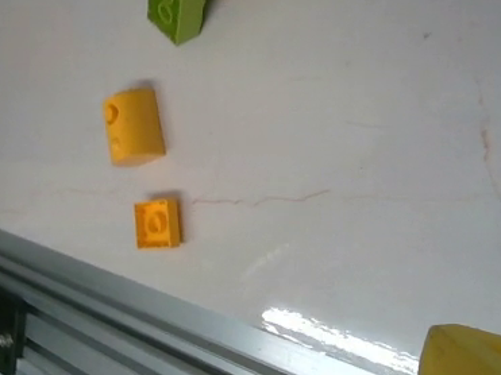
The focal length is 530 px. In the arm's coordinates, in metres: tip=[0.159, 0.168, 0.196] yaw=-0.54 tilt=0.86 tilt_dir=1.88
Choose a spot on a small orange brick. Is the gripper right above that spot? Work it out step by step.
Small orange brick: pixel (157, 221)
Going straight down, the gripper lands at: (462, 250)
Offset right in the image ≈ -0.182 m
Offset up in the image ≈ 0.005 m
Image right, in the arm's axes = (cos(yaw), sin(yaw)) = (cos(-0.54), sin(-0.54)) = (0.858, -0.514)
Image up, in the arm's axes = (-sin(yaw), cos(yaw)) = (0.514, 0.858)
Move = offset right · image right + offset up · image up = -0.182 · (0.858, -0.514) + 0.005 · (0.514, 0.858) = (-0.154, 0.098) m
Goal = tip + move = (0.159, 0.168) + (-0.154, 0.098) = (0.005, 0.266) m
Length of the move = √((-0.154)² + 0.098²) = 0.183 m
Lined up (within 0.02 m)? 0.183 ≥ 0.02, so no
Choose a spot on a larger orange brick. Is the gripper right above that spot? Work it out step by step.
Larger orange brick: pixel (134, 124)
Going straight down, the gripper lands at: (462, 250)
Offset right in the image ≈ -0.189 m
Offset up in the image ≈ 0.069 m
Image right, in the arm's axes = (cos(yaw), sin(yaw)) = (cos(-0.54), sin(-0.54)) = (0.858, -0.514)
Image up, in the arm's axes = (-sin(yaw), cos(yaw)) = (0.514, 0.858)
Move = offset right · image right + offset up · image up = -0.189 · (0.858, -0.514) + 0.069 · (0.514, 0.858) = (-0.127, 0.156) m
Goal = tip + move = (0.159, 0.168) + (-0.127, 0.156) = (0.032, 0.324) m
Length of the move = √((-0.127)² + 0.156²) = 0.201 m
Lined up (within 0.02 m)? 0.201 ≥ 0.02, so no
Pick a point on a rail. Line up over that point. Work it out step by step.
Rail: pixel (222, 333)
Going straight down, the gripper lands at: (462, 250)
Offset right in the image ≈ -0.138 m
Offset up in the image ≈ -0.063 m
Image right, in the arm's axes = (cos(yaw), sin(yaw)) = (cos(-0.54), sin(-0.54)) = (0.858, -0.514)
Image up, in the arm's axes = (-sin(yaw), cos(yaw)) = (0.514, 0.858)
Move = offset right · image right + offset up · image up = -0.138 · (0.858, -0.514) + (-0.063) · (0.514, 0.858) = (-0.151, 0.017) m
Goal = tip + move = (0.159, 0.168) + (-0.151, 0.017) = (0.008, 0.185) m
Length of the move = √((-0.151)² + 0.017²) = 0.152 m
Lined up before the move (within 0.02 m)? 0.152 ≥ 0.02, so no
